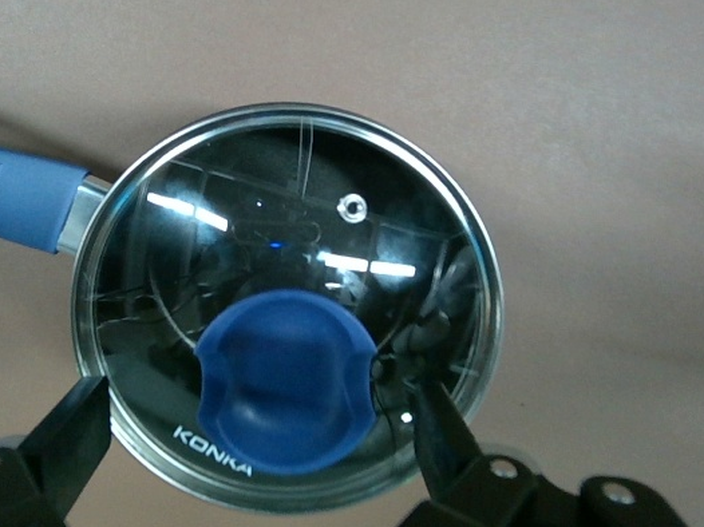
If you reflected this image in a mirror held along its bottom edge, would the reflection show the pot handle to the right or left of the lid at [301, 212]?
Left.

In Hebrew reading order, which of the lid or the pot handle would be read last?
The pot handle.

